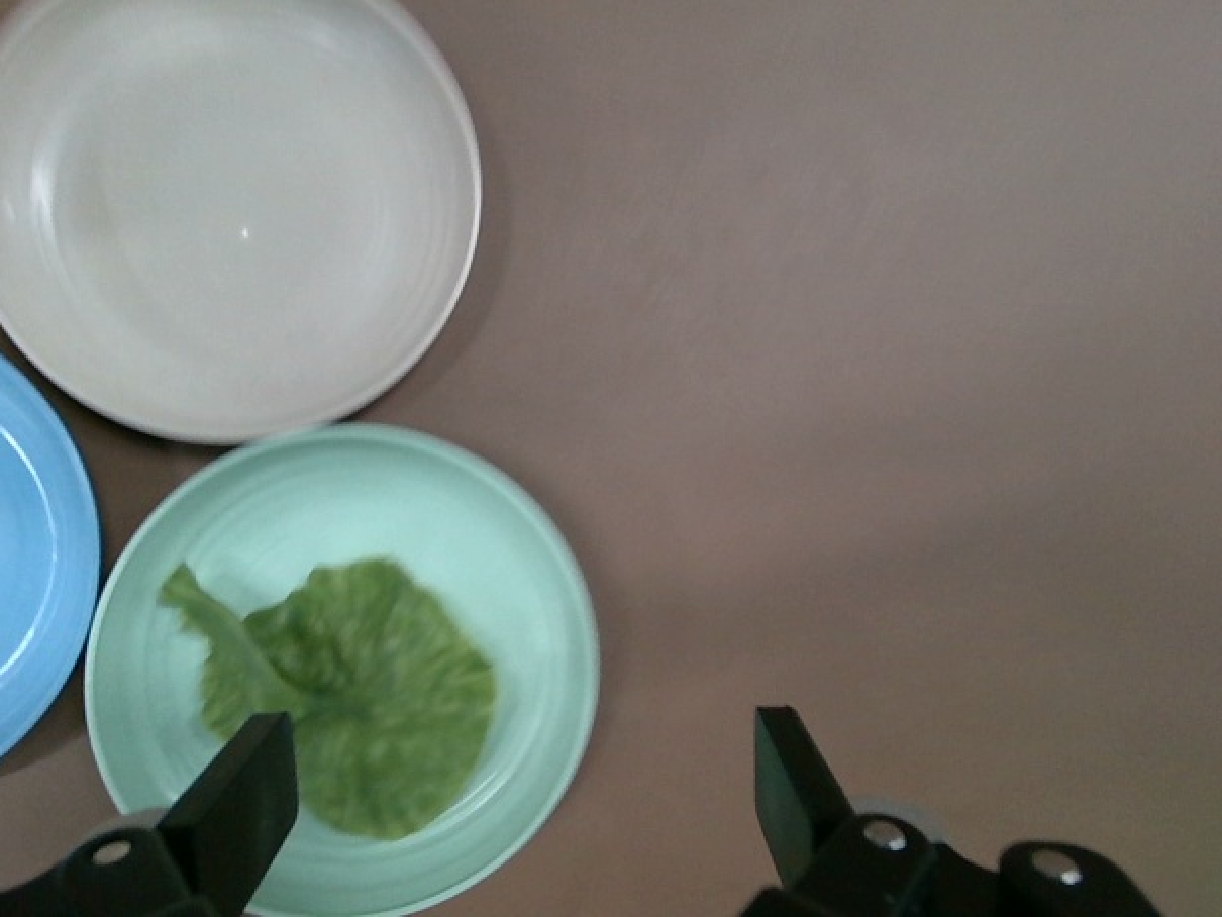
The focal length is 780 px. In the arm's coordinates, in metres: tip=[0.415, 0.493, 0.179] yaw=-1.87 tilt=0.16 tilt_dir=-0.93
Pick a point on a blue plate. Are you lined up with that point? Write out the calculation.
Blue plate: pixel (13, 503)
Going straight down, the gripper lands at: (513, 588)
Offset right in the picture ≈ -0.204 m
Offset up in the picture ≈ 0.037 m
Picture right, in the arm's axes = (cos(yaw), sin(yaw)) = (cos(-1.87), sin(-1.87)) = (-0.295, -0.956)
Picture up, in the arm's axes = (-sin(yaw), cos(yaw)) = (0.956, -0.295)
Move = offset right × picture right + offset up × picture up = -0.204 × (-0.295, -0.956) + 0.037 × (0.956, -0.295) = (0.096, 0.184) m
New position = tip + move = (0.415, 0.493) + (0.096, 0.184) = (0.511, 0.677) m
Length of the move = √(0.096² + 0.184²) = 0.208 m
Lined up (within 0.02 m)? 0.208 ≥ 0.02, so no
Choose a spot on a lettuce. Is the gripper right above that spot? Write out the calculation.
Lettuce: pixel (384, 689)
Going straight down, the gripper lands at: (513, 588)
Offset right in the picture ≈ -0.053 m
Offset up in the picture ≈ -0.042 m
Picture right, in the arm's axes = (cos(yaw), sin(yaw)) = (cos(-1.87), sin(-1.87)) = (-0.295, -0.956)
Picture up, in the arm's axes = (-sin(yaw), cos(yaw)) = (0.956, -0.295)
Move = offset right × picture right + offset up × picture up = -0.053 × (-0.295, -0.956) + (-0.042) × (0.956, -0.295) = (-0.025, 0.063) m
New position = tip + move = (0.415, 0.493) + (-0.025, 0.063) = (0.390, 0.556) m
Length of the move = √((-0.025)² + 0.063²) = 0.068 m
Lined up (within 0.02 m)? 0.068 ≥ 0.02, so no
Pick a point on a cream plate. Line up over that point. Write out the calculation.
Cream plate: pixel (219, 170)
Going straight down, the gripper lands at: (513, 588)
Offset right in the picture ≈ -0.121 m
Offset up in the picture ≈ 0.174 m
Picture right, in the arm's axes = (cos(yaw), sin(yaw)) = (cos(-1.87), sin(-1.87)) = (-0.295, -0.956)
Picture up, in the arm's axes = (-sin(yaw), cos(yaw)) = (0.956, -0.295)
Move = offset right × picture right + offset up × picture up = -0.121 × (-0.295, -0.956) + 0.174 × (0.956, -0.295) = (0.202, 0.064) m
New position = tip + move = (0.415, 0.493) + (0.202, 0.064) = (0.617, 0.557) m
Length of the move = √(0.202² + 0.064²) = 0.212 m
Lined up already (within 0.02 m)? 0.212 ≥ 0.02, so no
